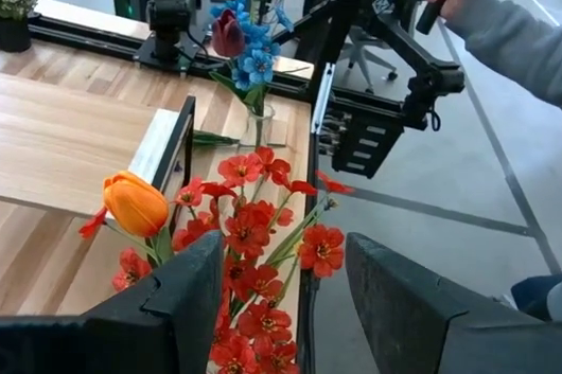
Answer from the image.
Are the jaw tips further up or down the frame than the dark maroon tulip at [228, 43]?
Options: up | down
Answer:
down
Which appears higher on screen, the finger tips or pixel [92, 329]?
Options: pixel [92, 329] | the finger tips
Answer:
the finger tips
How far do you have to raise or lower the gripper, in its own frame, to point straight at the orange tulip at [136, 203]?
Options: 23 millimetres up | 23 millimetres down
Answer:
23 millimetres down
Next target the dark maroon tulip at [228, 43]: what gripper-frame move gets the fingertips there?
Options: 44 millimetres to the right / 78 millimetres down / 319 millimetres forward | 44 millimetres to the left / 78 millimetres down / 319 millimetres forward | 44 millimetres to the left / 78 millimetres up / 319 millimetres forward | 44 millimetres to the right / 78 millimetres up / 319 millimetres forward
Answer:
44 millimetres to the left / 78 millimetres up / 319 millimetres forward
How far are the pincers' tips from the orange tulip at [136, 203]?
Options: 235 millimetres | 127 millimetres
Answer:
127 millimetres
